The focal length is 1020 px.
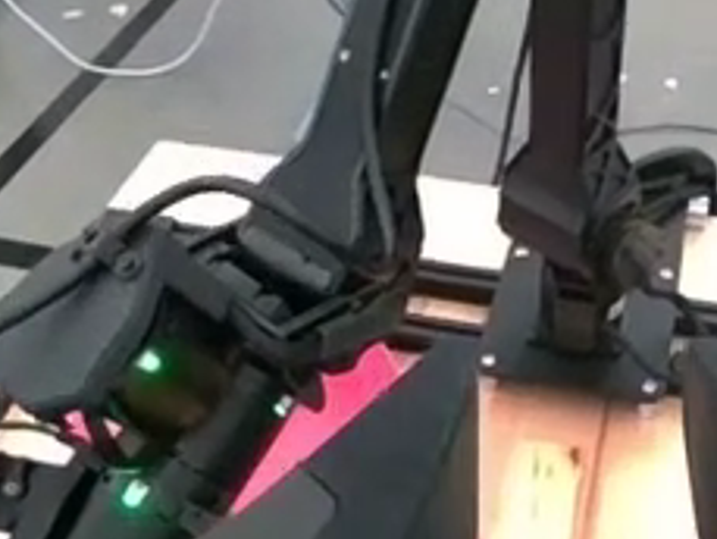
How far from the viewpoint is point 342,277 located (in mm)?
411

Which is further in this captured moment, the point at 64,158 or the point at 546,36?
the point at 64,158

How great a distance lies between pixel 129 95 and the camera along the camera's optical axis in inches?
101.02

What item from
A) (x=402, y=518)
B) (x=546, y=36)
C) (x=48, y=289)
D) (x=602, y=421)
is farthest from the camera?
(x=602, y=421)

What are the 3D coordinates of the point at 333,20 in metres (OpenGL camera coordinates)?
(-0.059, 0.671, -2.727)

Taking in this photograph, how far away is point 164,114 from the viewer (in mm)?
2483

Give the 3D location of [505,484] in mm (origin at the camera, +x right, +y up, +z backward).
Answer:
(94, -133, -633)

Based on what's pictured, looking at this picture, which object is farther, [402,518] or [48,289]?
[48,289]

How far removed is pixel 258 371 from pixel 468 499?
0.32m

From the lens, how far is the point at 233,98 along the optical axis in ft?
8.24

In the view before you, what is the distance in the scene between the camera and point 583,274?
61.1 cm

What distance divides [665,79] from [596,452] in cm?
201.2

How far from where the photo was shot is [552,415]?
26.20 inches

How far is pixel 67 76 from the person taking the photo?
8.692 ft

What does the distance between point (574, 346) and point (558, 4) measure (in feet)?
0.85

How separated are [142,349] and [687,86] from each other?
7.558 ft

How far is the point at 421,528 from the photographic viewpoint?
0.07 metres

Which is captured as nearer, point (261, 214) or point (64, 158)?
point (261, 214)

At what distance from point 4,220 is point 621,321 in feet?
6.04

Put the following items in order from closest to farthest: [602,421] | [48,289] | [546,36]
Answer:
1. [48,289]
2. [546,36]
3. [602,421]

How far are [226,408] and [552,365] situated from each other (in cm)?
32.8

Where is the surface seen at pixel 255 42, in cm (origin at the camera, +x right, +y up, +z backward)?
(-26.1, 59.7, -268.4)

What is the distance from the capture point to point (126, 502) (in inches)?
15.42
